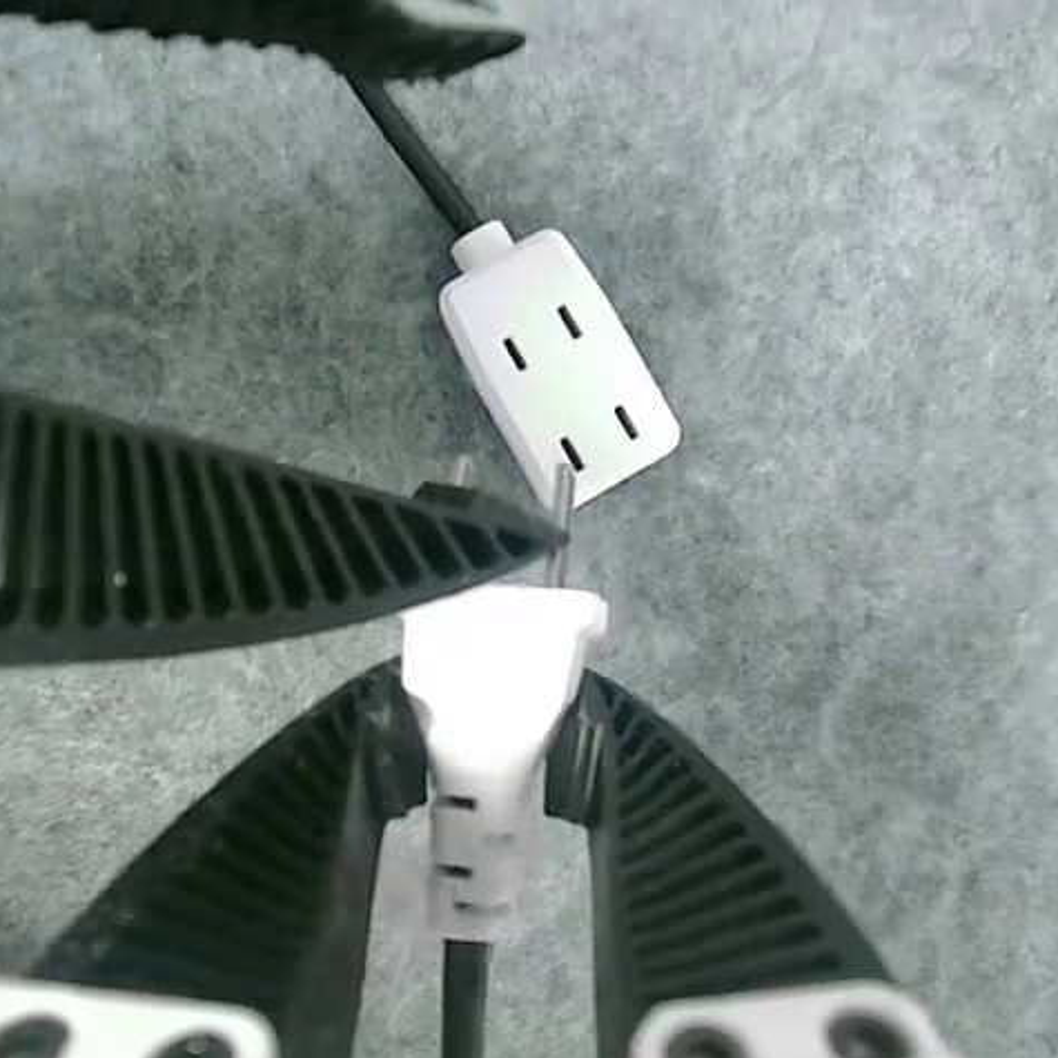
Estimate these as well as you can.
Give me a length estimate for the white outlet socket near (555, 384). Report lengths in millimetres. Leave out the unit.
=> 59
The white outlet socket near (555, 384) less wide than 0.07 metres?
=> yes
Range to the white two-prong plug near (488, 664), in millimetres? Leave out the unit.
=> 125
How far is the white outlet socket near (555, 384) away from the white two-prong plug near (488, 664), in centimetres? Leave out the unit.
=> 8.8
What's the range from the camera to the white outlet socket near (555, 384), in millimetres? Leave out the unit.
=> 200
